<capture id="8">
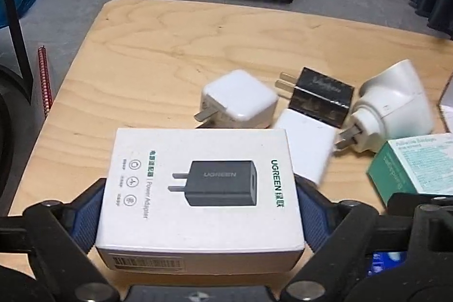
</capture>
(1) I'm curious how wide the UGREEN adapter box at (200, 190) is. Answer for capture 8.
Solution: I'd estimate 7.2 cm.
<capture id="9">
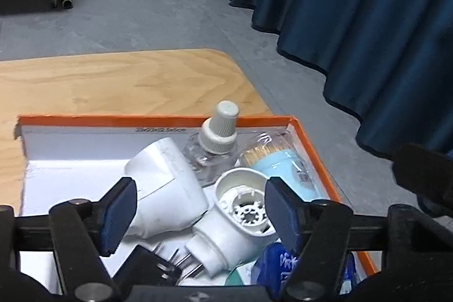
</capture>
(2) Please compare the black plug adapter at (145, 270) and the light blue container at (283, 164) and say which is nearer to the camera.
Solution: It looks like the black plug adapter is nearer.
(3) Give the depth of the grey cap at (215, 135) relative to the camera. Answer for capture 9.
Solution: It's about 25.5 cm away.
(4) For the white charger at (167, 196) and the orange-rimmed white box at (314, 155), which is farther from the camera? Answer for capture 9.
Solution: The orange-rimmed white box, by depth.
